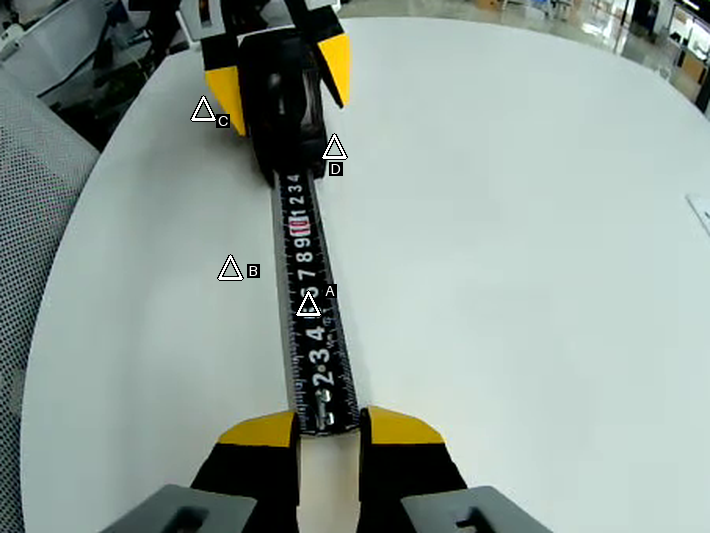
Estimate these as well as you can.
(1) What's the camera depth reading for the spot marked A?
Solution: Looking through the camera, the spot marked A is about 14.3 cm away.
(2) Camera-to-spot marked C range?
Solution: The range from the camera to the spot marked C is 25.5 cm.
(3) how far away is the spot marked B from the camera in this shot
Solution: Looking through the camera, the spot marked B is about 16.4 cm away.
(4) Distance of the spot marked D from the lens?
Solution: The camera sees the spot marked D at a depth of 21.2 cm.
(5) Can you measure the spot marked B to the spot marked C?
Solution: Taking depth into account, the spot marked B and the spot marked C are 18.6 cm apart.
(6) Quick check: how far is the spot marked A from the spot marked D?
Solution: In the real scene, the spot marked A and the spot marked D are separated by 11.8 cm, point to point.
